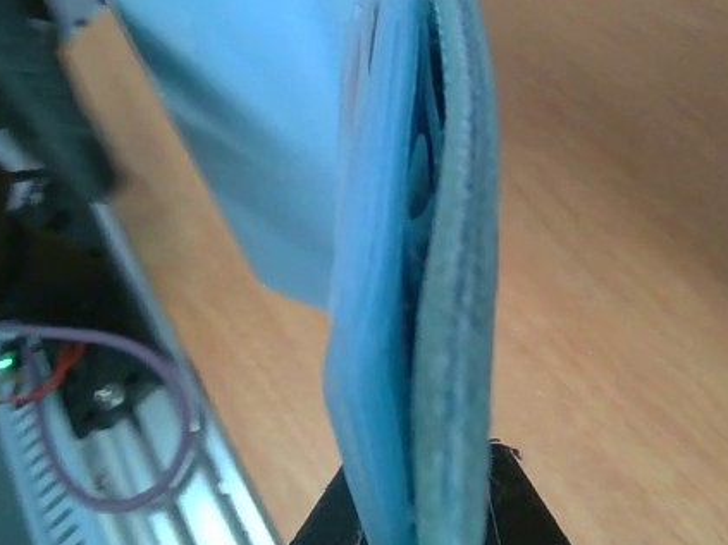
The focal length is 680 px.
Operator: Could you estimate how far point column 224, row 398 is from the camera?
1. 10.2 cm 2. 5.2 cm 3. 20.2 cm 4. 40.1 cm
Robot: 4
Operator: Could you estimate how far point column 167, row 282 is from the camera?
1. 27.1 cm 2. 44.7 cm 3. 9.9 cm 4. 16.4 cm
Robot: 2
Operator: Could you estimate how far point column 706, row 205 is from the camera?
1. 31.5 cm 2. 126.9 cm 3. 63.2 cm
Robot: 1
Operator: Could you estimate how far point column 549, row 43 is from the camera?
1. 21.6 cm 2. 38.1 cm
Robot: 2
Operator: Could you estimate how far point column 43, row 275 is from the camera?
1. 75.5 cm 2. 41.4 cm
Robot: 2
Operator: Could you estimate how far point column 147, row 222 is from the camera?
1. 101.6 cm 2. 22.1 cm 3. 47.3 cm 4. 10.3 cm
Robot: 3
